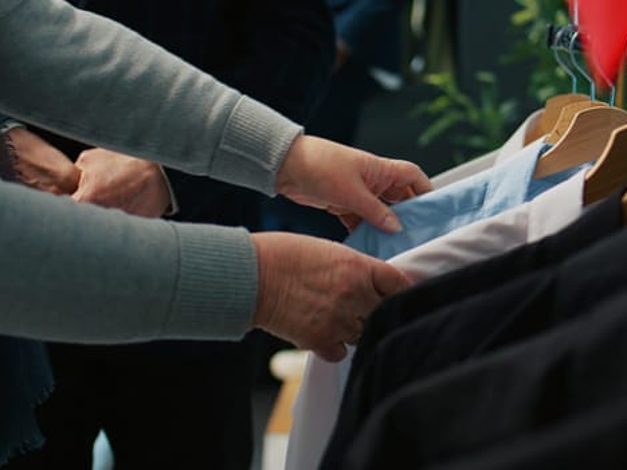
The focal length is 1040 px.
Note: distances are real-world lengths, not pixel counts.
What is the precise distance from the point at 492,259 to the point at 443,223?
226 millimetres

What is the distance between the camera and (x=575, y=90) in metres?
1.27

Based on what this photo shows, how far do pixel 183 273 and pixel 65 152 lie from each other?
2.35 ft

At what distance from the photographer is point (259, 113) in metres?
1.09

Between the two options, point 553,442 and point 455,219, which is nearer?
point 553,442

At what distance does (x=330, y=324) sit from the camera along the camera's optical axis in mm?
880

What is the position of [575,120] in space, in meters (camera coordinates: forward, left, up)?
(1.04, -0.26, 0.11)

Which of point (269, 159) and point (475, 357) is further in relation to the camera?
point (269, 159)

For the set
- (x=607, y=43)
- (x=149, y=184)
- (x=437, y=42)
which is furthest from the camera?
(x=437, y=42)

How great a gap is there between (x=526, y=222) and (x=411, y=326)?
186 millimetres

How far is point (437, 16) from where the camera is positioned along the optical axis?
4223mm

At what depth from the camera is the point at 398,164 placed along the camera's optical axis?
111 centimetres

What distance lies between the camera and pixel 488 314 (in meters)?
0.77

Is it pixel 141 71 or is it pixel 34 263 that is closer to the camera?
pixel 34 263

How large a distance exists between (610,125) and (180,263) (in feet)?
1.56

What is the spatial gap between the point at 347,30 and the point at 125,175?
1.67m

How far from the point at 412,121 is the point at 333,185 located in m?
3.18

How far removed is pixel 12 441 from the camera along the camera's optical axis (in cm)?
109

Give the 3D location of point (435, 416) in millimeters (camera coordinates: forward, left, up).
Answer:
(660, -77, -115)

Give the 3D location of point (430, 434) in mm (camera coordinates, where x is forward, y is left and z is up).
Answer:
(659, -74, -126)

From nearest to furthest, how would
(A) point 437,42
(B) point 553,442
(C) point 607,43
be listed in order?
(B) point 553,442
(C) point 607,43
(A) point 437,42

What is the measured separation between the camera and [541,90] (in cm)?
241

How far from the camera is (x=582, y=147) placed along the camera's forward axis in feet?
3.45
